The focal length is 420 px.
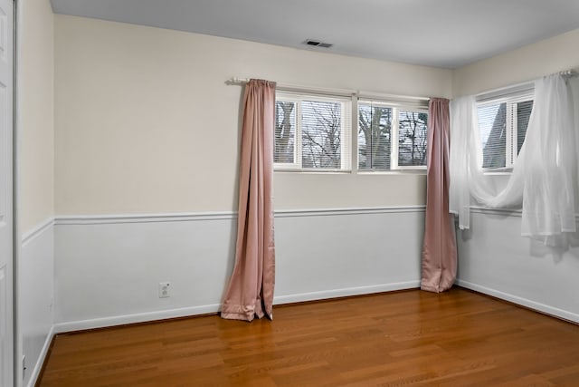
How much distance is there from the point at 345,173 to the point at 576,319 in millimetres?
2260

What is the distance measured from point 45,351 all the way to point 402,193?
336cm

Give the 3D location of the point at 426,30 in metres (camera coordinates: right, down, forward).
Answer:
(1.10, -1.31, 3.36)

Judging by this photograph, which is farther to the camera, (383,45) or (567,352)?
(383,45)

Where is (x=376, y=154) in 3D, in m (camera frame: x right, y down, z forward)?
(0.89, -0.40, 4.25)

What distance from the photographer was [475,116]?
4148 millimetres

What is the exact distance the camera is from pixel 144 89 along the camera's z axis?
332 cm

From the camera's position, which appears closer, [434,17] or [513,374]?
[513,374]

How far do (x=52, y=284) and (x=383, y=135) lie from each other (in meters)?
3.21

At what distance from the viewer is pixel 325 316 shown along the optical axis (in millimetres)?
3543

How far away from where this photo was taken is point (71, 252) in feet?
10.3

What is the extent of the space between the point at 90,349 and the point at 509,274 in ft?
11.8

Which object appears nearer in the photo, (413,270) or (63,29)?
(63,29)

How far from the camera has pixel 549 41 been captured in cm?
356

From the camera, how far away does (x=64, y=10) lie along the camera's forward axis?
301cm

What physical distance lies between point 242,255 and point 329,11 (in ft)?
6.69

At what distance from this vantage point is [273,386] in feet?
7.73

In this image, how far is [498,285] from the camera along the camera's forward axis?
405 cm

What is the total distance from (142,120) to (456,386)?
112 inches

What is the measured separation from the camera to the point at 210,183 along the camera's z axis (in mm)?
3551

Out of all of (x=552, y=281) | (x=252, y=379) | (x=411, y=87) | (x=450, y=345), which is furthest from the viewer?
(x=411, y=87)

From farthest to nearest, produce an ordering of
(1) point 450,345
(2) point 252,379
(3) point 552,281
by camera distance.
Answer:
1. (3) point 552,281
2. (1) point 450,345
3. (2) point 252,379

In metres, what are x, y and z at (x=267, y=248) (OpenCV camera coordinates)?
(-0.19, 0.47, 3.60)
